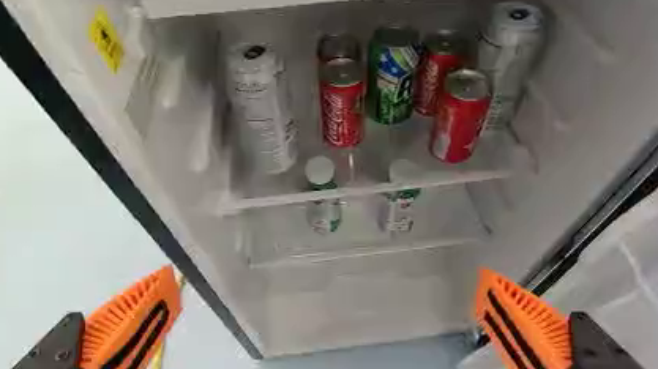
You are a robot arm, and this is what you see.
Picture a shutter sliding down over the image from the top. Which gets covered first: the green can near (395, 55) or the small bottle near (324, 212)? the green can
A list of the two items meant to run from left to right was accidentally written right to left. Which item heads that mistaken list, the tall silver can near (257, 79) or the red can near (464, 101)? the red can
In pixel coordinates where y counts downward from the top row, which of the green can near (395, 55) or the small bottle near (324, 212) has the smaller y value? the green can
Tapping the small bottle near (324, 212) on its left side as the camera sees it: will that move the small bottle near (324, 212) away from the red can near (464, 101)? no
